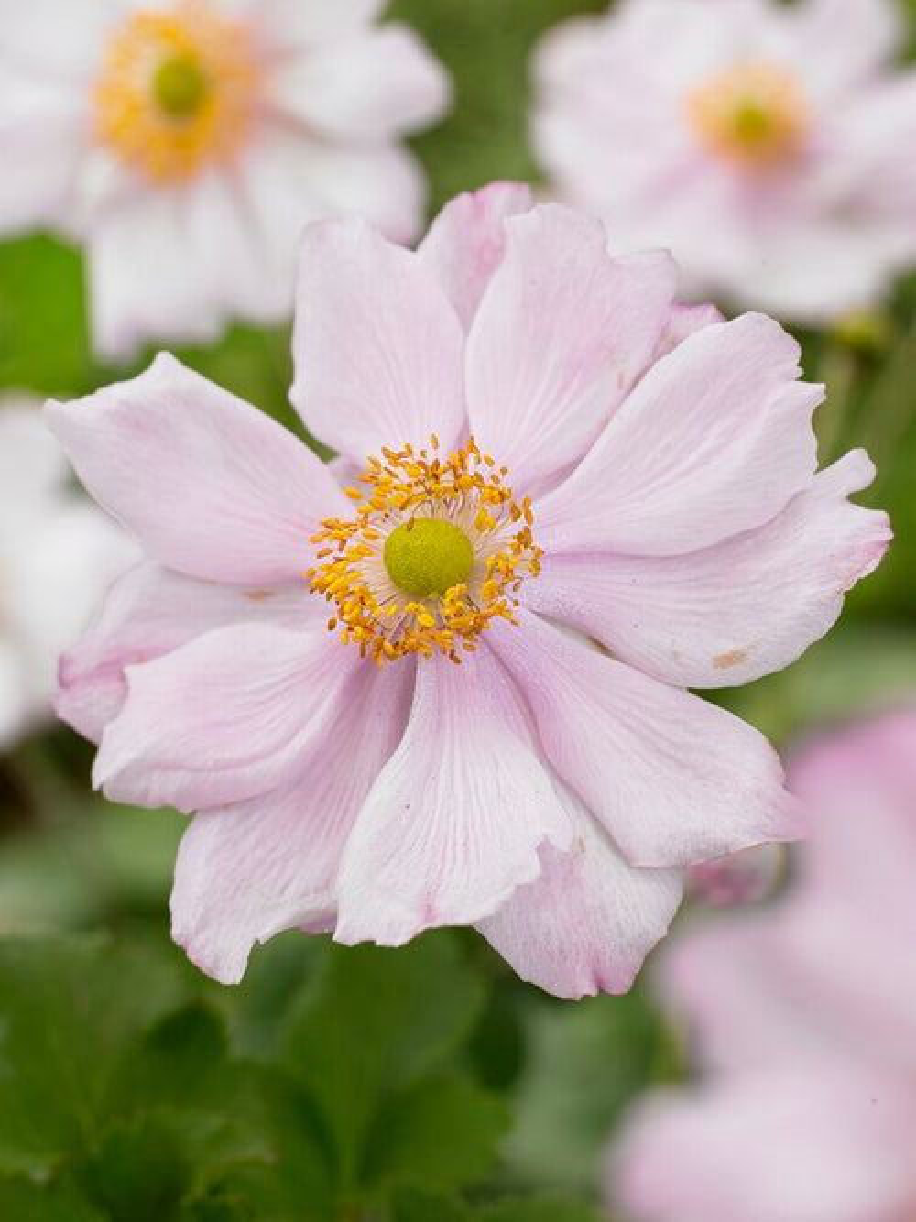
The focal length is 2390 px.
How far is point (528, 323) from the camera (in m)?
0.198
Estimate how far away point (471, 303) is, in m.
0.205
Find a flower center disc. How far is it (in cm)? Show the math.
Position in the image: (425, 554)
Edge pixels: (341, 631), (506, 473)
Apparent span = √((506 − 341)² + (631 − 473)²) = 228 px
True span ≈ 2.0 cm
Distance from the camera = focal length × true span / apparent span = 2390 × 2.0 / 228 = 21.0 cm
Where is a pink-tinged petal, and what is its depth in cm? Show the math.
Position in the image: (726, 590)
Edge pixels: (528, 605), (887, 539)
Apparent span = √((887 − 528)² + (605 − 539)²) = 365 px
True span ≈ 2.9 cm
Distance from the camera = focal length × true span / apparent span = 2390 × 2.9 / 365 = 19.0 cm
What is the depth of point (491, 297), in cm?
19.9
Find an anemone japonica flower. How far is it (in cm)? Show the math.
Position in the image: (466, 594)
Edge pixels: (173, 894), (774, 323)
Apparent span = √((774 − 173)² + (894 − 323)²) = 829 px
True span ≈ 6.9 cm
Distance from the camera = focal length × true span / apparent span = 2390 × 6.9 / 829 = 19.9 cm
